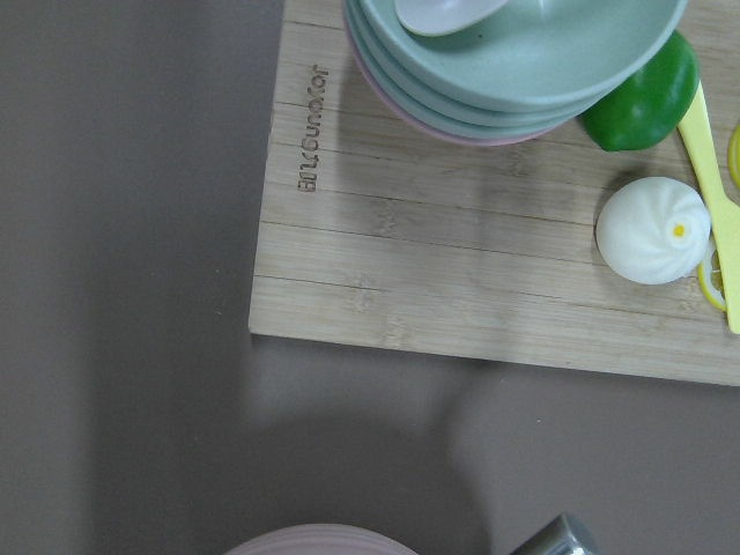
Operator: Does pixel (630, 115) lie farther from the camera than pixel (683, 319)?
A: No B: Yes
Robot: A
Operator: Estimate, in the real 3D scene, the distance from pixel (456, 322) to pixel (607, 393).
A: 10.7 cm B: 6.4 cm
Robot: A
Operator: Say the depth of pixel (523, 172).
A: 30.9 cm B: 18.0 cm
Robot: A
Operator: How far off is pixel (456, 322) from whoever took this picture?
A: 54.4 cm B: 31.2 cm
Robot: B
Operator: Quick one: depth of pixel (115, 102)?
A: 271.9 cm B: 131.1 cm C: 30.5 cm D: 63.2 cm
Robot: C
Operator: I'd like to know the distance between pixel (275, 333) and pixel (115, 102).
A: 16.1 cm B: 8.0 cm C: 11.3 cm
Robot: A
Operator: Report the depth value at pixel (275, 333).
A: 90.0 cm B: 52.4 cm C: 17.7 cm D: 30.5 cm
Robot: D
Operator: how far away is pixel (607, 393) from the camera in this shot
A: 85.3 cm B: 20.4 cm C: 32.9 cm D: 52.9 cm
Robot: C
